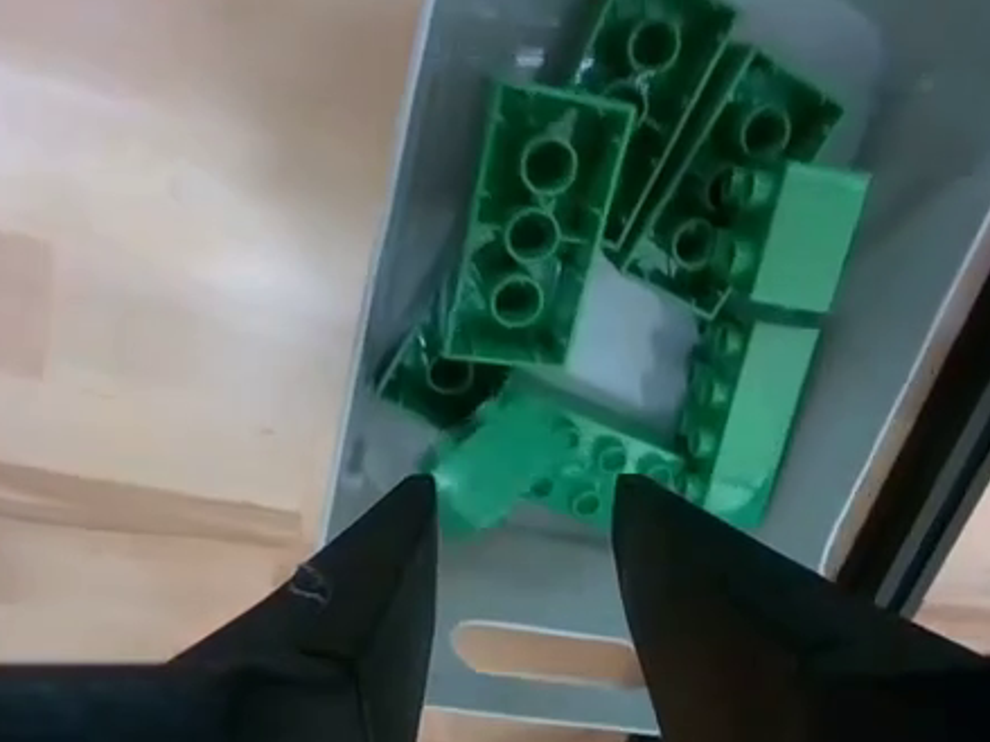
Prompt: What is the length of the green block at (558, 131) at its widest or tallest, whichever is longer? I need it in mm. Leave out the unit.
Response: 66

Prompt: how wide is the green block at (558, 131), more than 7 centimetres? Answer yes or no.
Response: No.

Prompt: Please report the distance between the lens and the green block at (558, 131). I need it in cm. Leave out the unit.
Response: 16.5

